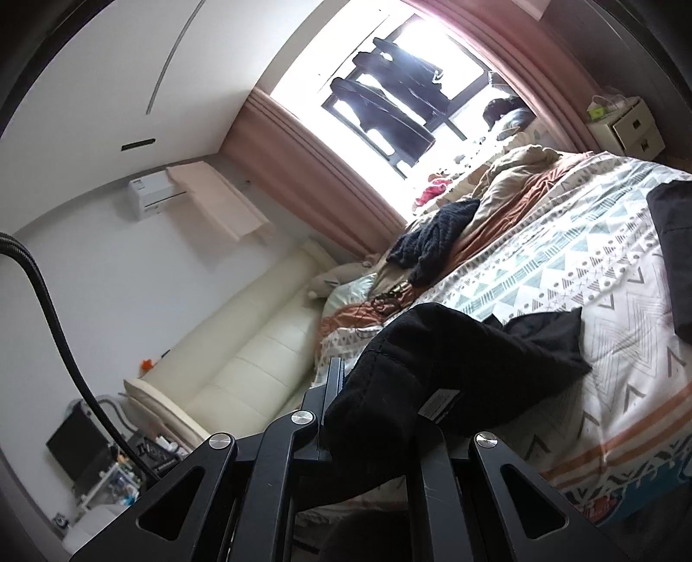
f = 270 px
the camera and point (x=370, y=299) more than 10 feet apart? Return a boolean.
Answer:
false
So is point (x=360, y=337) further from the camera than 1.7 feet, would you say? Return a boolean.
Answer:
true
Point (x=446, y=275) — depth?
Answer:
3.5 feet
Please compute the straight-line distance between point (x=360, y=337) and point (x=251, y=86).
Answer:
6.6 feet
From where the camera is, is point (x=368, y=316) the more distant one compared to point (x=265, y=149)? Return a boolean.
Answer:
false
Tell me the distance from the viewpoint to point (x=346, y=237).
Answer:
6.7 feet
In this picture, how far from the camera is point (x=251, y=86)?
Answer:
4.9 feet
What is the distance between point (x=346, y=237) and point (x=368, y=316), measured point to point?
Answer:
3.0 feet
